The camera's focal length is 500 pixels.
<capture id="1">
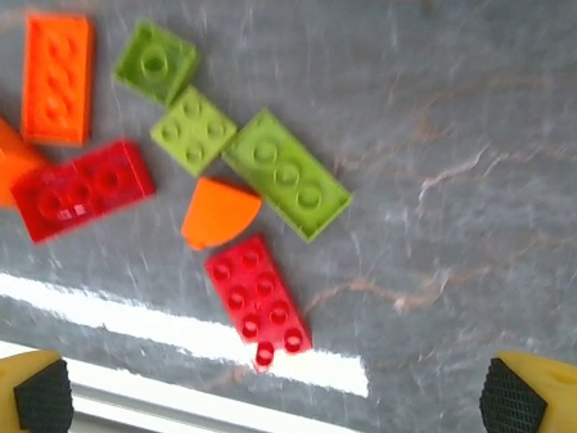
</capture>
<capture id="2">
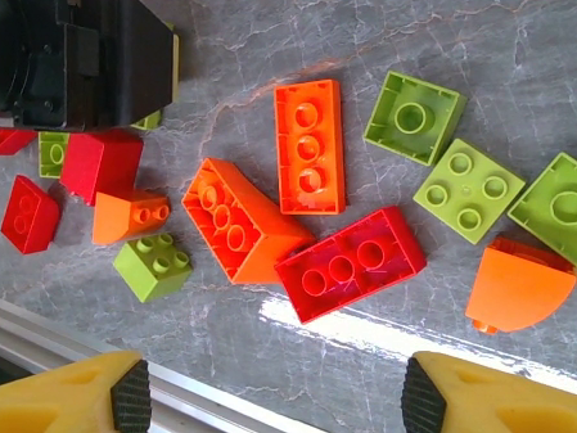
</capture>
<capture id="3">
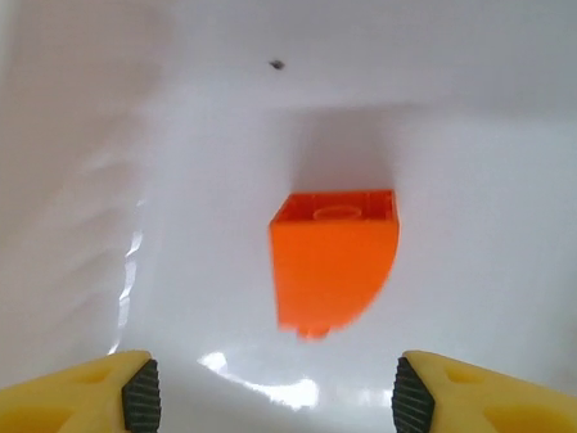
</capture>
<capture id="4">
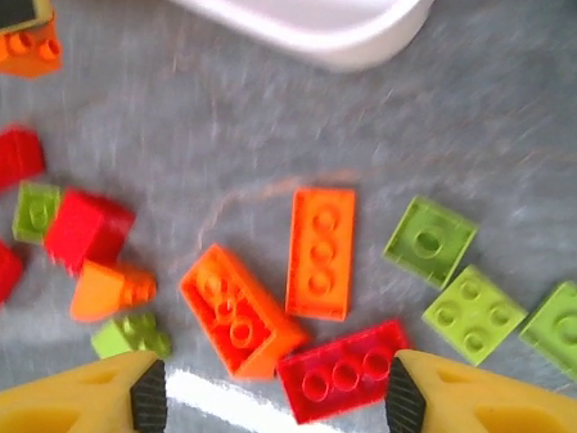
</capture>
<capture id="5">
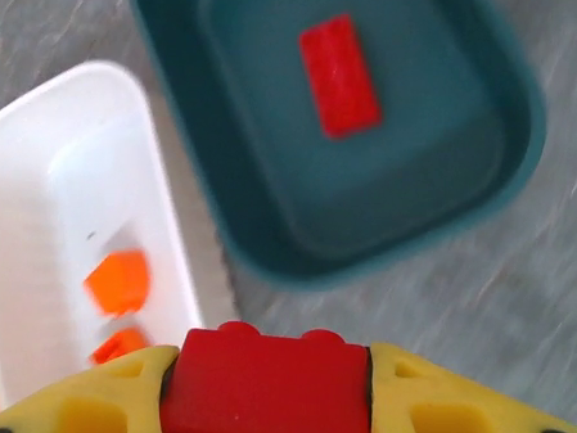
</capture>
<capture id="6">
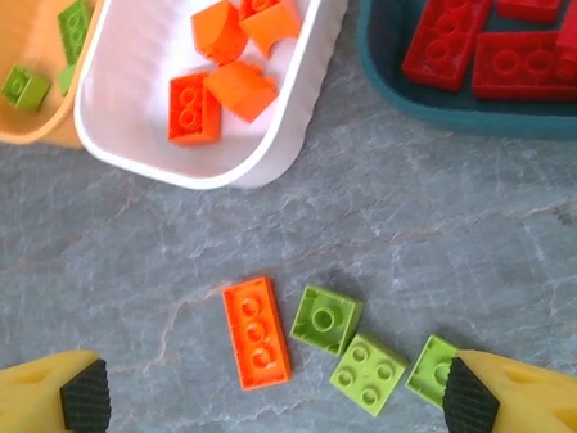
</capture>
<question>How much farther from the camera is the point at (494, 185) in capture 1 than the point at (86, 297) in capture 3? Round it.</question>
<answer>11 centimetres.</answer>
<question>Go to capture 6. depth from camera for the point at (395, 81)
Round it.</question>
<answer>29 centimetres.</answer>
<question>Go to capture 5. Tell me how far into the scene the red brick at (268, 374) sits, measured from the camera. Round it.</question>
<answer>7 centimetres.</answer>
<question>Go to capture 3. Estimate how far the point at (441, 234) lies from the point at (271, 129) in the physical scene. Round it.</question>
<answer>6 centimetres.</answer>
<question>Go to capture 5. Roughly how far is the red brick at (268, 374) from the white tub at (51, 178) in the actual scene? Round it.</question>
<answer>36 centimetres.</answer>
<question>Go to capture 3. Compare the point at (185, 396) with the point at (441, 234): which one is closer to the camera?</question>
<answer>The point at (441, 234).</answer>
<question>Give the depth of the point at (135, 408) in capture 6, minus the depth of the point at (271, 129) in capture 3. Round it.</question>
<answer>22 centimetres.</answer>
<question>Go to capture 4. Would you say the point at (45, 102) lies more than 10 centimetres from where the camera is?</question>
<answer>Yes.</answer>
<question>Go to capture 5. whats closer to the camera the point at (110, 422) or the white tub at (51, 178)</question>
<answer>The point at (110, 422).</answer>
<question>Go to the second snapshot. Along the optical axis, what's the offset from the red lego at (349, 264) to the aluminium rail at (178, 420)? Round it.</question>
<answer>9 centimetres.</answer>
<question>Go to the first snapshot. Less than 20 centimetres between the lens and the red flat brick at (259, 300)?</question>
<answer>No.</answer>
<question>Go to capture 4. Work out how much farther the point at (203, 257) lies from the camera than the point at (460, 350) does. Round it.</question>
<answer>4 centimetres.</answer>
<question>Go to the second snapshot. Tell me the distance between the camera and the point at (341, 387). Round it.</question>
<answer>26 centimetres.</answer>
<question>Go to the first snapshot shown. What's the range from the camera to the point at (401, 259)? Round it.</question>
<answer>27 centimetres.</answer>
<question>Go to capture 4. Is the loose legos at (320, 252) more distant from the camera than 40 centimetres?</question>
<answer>No.</answer>
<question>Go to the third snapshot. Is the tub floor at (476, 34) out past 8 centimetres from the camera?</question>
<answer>Yes.</answer>
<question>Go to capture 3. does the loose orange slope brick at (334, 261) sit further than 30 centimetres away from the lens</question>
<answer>No.</answer>
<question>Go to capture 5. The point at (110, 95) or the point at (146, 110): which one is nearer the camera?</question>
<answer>The point at (146, 110).</answer>
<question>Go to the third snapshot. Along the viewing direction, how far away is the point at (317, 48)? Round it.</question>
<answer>14 centimetres.</answer>
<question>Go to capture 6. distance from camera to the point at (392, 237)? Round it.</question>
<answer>31 centimetres.</answer>
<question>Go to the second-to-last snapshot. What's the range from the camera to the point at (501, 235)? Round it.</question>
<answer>27 centimetres.</answer>
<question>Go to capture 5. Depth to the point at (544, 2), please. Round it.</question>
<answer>26 centimetres.</answer>
